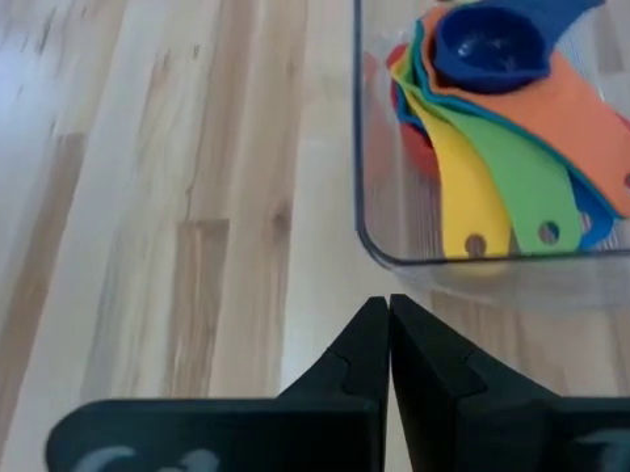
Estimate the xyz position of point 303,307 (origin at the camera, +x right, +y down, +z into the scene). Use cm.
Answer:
(-0.6, 4.4, 25.9)

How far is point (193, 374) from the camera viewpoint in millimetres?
261

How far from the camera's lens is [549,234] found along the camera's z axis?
0.182 m

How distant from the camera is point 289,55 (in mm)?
337

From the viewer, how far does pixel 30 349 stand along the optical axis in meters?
0.296

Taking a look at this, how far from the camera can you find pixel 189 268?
0.947ft

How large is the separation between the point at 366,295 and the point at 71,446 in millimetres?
221

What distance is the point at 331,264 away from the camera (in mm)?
265

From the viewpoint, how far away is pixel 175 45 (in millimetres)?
373

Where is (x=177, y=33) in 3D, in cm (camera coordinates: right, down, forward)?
(-11.8, -17.6, 37.8)

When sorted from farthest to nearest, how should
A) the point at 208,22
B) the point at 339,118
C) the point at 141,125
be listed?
the point at 208,22
the point at 141,125
the point at 339,118

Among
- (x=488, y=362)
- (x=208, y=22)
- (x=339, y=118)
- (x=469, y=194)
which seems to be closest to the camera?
(x=488, y=362)

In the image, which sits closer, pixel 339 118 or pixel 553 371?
pixel 553 371

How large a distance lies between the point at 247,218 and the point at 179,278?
6.0cm

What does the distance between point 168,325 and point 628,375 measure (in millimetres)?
263

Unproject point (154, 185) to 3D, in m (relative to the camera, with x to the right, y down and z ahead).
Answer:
(-0.118, -0.037, 0.322)

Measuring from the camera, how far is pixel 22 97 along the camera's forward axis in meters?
0.393

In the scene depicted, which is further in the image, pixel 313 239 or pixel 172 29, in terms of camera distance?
pixel 172 29

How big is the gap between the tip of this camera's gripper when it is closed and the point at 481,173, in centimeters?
11.4

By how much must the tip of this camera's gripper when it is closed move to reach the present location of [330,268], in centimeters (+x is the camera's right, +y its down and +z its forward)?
(-0.9, 0.0, 15.6)

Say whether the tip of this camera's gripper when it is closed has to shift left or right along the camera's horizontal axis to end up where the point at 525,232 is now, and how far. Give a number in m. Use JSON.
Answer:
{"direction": "right", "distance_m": 0.075}

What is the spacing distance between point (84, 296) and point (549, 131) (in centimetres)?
30.1

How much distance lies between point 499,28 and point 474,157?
0.073 metres

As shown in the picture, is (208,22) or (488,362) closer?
(488,362)

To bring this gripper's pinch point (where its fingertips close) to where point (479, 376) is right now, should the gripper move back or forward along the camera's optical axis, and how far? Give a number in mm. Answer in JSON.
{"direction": "back", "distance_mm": 46}

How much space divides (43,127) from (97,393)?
23.4cm

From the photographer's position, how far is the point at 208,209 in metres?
0.303
